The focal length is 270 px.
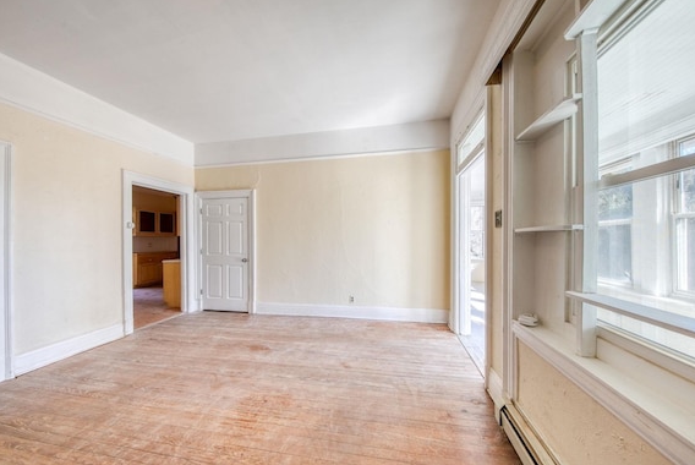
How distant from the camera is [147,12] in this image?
6.07 ft

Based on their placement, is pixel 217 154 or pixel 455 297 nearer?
pixel 455 297

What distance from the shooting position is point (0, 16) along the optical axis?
1.87 metres

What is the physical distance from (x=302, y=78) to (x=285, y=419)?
2868 mm

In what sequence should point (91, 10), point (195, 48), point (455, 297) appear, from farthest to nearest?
point (455, 297) → point (195, 48) → point (91, 10)

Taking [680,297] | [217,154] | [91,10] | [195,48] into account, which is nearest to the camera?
[680,297]

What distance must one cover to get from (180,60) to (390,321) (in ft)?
12.2

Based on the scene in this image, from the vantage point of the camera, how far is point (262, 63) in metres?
2.40

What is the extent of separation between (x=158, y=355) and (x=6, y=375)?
3.48 ft

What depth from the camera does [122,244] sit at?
325 centimetres

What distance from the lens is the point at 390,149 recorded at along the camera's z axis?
381 centimetres

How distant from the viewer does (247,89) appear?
283 cm

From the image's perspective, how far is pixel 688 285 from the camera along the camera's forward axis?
0.82m

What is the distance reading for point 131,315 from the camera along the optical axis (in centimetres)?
335

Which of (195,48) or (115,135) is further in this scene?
(115,135)

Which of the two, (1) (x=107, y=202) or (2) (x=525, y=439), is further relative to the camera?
(1) (x=107, y=202)

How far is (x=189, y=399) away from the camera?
6.47 ft

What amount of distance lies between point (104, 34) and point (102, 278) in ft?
8.06

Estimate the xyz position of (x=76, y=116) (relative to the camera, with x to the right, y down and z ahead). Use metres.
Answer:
(-2.79, -1.18, 2.78)

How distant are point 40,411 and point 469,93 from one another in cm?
427

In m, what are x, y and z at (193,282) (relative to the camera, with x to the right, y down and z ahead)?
(-2.49, 0.81, 4.33)

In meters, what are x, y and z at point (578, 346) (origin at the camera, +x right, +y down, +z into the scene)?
(0.97, 0.48, 1.12)

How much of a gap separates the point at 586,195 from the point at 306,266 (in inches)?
136
